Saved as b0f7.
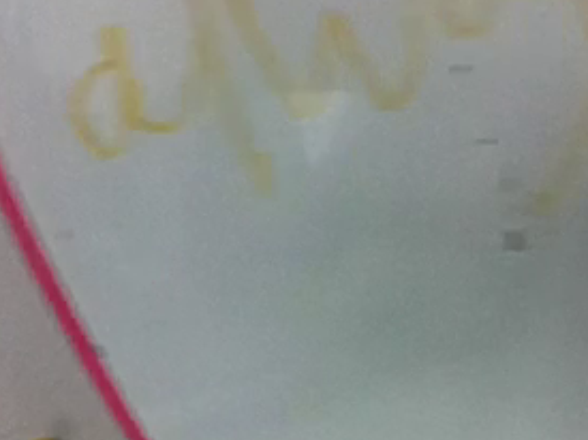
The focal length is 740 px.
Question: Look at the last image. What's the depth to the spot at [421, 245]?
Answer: 6.1 in

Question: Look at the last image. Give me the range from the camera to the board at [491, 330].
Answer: 6.5 in

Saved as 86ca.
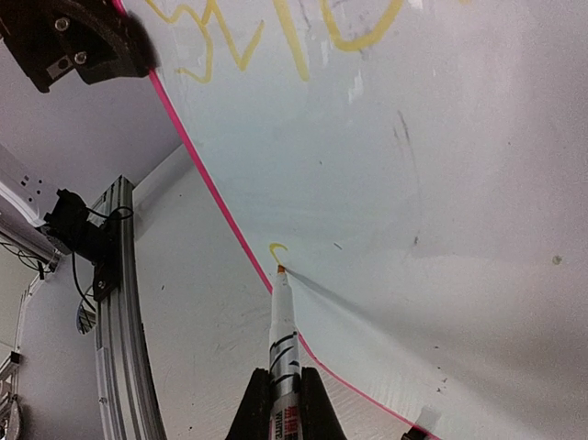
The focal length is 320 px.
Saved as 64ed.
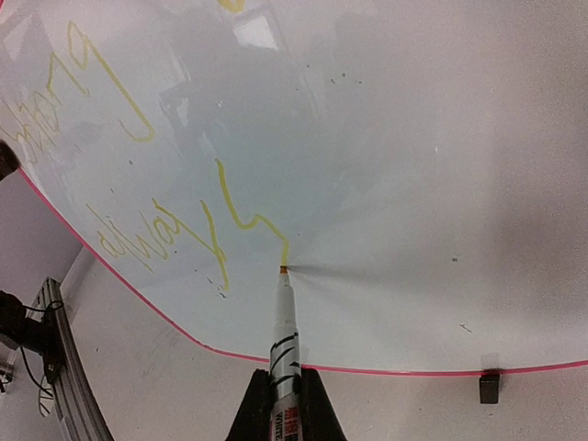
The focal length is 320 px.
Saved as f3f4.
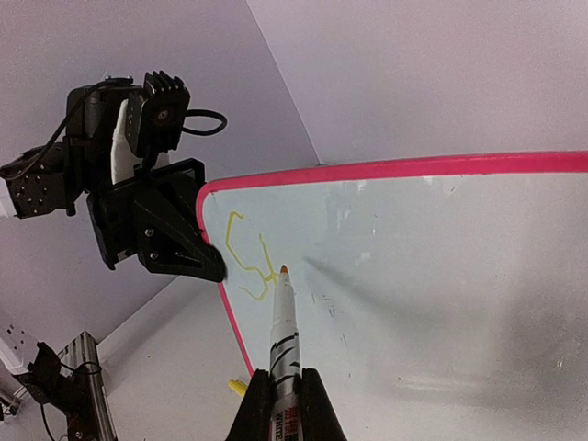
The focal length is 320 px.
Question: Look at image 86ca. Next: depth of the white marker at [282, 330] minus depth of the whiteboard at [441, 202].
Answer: 2.0 in

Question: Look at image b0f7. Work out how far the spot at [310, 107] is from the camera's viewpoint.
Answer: 5.6 in

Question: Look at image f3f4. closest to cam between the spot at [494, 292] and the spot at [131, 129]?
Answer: the spot at [494, 292]

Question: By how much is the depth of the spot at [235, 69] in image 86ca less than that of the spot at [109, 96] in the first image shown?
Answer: 2.9 in

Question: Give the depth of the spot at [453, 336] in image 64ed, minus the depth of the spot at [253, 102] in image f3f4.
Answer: -23.4 in

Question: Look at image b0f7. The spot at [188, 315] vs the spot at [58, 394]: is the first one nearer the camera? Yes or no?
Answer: yes

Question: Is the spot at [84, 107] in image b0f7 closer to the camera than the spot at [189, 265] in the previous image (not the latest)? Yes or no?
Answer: yes

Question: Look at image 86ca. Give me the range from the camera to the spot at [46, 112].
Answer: 18.9 in

